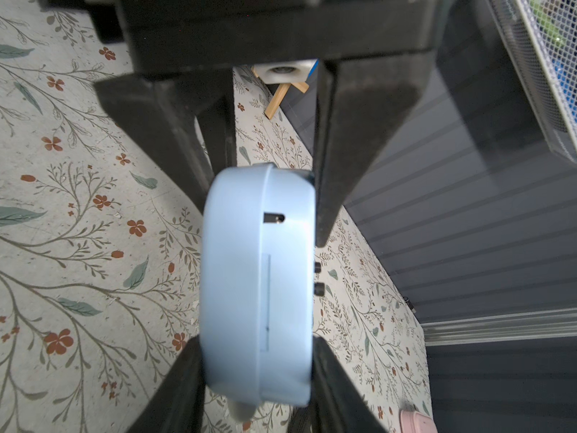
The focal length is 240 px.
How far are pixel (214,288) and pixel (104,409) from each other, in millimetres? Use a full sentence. A straight line from pixel (214,288) to pixel (104,409) would be 167 millimetres long.
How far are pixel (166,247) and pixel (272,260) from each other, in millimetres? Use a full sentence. A straight line from pixel (166,247) to pixel (272,260) would be 194 millimetres long.
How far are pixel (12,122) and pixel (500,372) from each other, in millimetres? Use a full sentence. A straight line from pixel (12,122) to pixel (500,372) would be 908 millimetres long.
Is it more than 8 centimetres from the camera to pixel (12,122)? Yes.
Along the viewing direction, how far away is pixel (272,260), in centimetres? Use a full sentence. In this image, the depth of pixel (272,260) is roughly 7.9 centimetres.
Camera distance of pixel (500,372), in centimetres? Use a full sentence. The estimated depth of pixel (500,372) from the camera is 61.0 centimetres.
